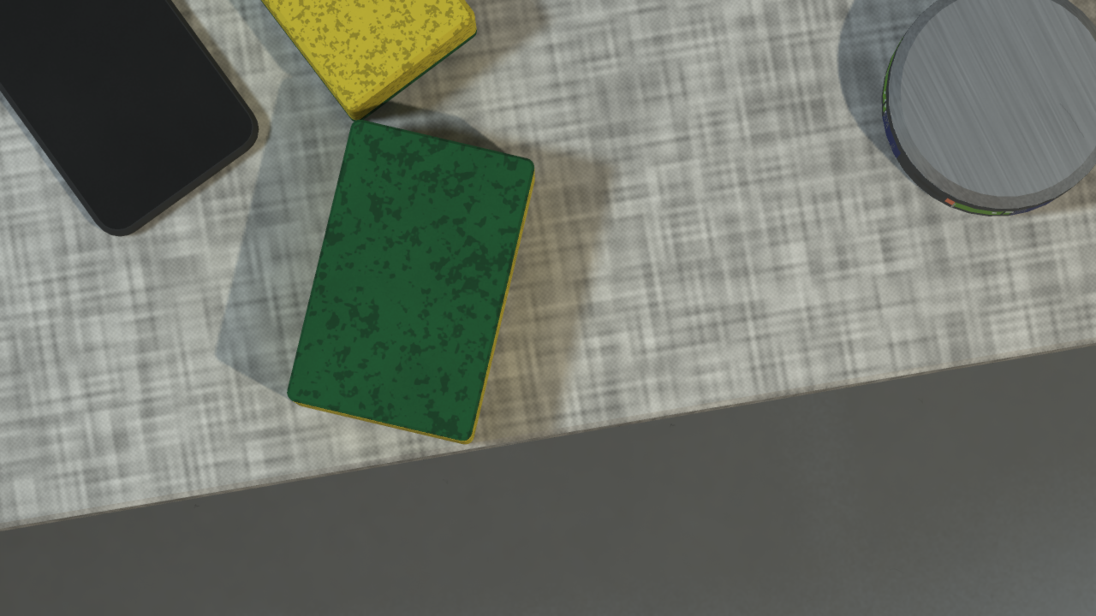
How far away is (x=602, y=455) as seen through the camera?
2.177m

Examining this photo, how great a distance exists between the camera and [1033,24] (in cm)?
123.7

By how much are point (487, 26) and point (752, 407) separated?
0.936m

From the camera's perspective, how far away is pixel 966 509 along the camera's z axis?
2.174m

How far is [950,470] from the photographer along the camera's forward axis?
217.6cm

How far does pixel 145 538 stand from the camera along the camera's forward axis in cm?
217.3

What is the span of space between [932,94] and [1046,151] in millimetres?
47

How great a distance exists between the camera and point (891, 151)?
1269 mm

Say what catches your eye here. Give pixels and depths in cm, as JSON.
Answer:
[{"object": "can", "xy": [994, 103], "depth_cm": 123.5}]

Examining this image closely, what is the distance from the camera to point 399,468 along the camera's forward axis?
217.7 centimetres

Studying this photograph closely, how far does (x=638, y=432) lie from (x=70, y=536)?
0.373 m

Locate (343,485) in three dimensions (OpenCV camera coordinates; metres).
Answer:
(-0.132, 0.115, 2.176)

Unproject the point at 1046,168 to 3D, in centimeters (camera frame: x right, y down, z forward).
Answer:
(18.3, -5.1, 123.3)

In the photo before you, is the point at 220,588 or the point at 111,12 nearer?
the point at 111,12

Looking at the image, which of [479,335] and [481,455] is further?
[481,455]

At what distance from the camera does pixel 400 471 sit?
85.69 inches

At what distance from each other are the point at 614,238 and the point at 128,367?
0.189 metres

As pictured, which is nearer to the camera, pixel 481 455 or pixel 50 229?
pixel 50 229
